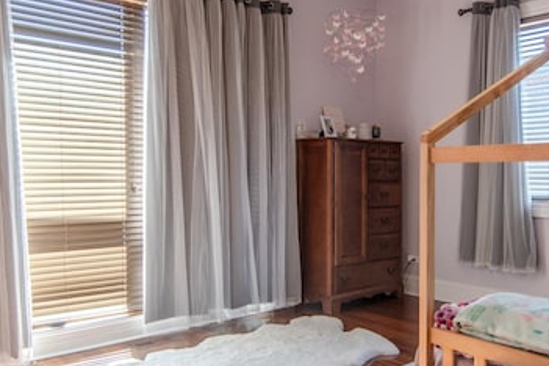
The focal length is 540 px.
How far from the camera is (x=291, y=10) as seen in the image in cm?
397

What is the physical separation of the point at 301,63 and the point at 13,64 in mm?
2005

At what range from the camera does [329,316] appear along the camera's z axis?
367 cm

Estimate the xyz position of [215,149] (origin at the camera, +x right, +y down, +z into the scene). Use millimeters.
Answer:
(-370, -216, 3491)

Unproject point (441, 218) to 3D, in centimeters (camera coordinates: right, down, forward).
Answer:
(133, 28, 417)

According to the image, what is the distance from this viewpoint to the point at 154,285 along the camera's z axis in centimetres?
331

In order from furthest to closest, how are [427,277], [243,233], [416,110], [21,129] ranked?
1. [416,110]
2. [243,233]
3. [21,129]
4. [427,277]

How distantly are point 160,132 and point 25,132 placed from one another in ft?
2.32

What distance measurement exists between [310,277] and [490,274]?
131cm

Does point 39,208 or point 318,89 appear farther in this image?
point 318,89

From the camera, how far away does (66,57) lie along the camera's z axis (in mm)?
3158

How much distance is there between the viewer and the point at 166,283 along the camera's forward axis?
336cm

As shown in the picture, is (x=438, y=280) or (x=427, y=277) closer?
(x=427, y=277)

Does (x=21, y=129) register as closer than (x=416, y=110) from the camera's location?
Yes

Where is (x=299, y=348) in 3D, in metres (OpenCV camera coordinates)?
(0.15, 0.92, 3.02)

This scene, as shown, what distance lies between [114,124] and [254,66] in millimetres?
1016

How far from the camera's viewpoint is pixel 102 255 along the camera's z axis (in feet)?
10.8

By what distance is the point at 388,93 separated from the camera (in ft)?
14.9

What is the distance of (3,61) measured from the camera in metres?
2.81

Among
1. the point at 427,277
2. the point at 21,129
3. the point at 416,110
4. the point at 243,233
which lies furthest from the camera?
the point at 416,110

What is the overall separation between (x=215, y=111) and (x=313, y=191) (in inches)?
37.2

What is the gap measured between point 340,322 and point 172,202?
1.31 m

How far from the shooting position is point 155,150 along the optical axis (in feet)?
10.8
